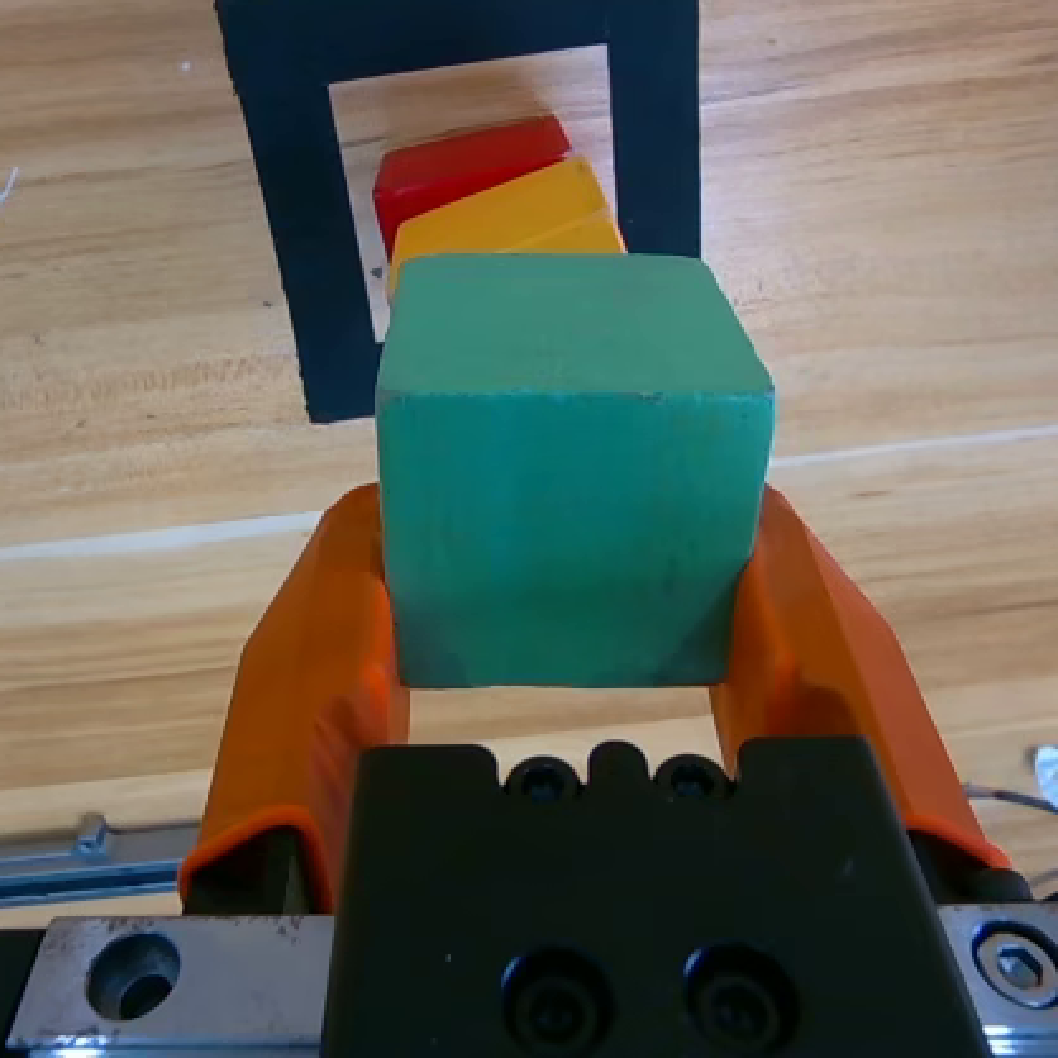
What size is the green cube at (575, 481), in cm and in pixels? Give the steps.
Real size ≈ 5.4 cm
Endpoints: (575, 254), (575, 687)
Size in the image = 687 − 254 = 433 px
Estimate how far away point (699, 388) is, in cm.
9.8
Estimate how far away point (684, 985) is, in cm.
6.3
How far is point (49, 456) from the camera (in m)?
0.26
